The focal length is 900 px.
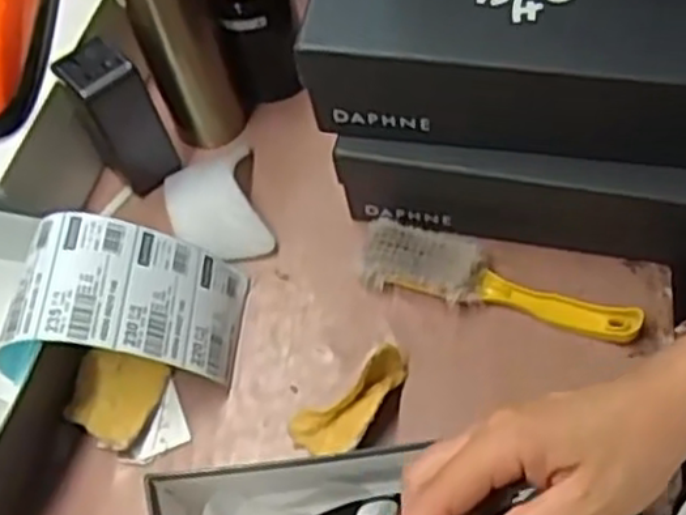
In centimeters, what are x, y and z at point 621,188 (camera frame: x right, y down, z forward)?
(20.4, -5.1, 64.2)

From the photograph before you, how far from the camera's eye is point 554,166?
2.137 feet

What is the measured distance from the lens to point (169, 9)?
692 millimetres

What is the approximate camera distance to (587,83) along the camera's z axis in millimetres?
584

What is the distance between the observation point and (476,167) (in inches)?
26.33

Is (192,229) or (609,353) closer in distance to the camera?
(609,353)

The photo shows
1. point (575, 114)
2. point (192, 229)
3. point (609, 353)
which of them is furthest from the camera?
point (192, 229)

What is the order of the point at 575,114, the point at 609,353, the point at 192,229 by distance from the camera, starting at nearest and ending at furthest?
the point at 575,114, the point at 609,353, the point at 192,229

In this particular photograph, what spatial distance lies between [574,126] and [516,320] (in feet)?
0.538

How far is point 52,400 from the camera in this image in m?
0.696

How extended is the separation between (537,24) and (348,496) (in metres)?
0.357

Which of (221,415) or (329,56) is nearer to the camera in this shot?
(329,56)

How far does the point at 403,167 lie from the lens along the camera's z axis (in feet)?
2.270

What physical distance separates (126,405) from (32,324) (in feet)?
0.317

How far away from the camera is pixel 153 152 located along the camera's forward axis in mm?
776

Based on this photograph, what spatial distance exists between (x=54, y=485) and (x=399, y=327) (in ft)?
0.935

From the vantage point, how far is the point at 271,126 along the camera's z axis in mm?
823

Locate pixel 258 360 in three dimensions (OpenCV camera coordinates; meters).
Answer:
(-0.065, 0.081, 0.723)

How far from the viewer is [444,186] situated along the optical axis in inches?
27.47

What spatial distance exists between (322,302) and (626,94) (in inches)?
11.75

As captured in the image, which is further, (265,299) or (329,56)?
(265,299)

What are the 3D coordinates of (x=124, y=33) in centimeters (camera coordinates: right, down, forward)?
(-16.6, -17.3, 73.5)

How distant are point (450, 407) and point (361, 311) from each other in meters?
0.108
